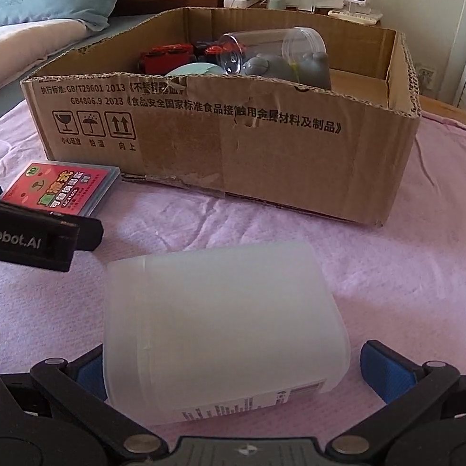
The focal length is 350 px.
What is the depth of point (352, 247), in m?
0.192
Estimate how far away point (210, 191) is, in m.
0.213
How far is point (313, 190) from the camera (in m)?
0.187
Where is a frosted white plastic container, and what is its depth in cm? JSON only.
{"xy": [222, 328], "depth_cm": 10.8}
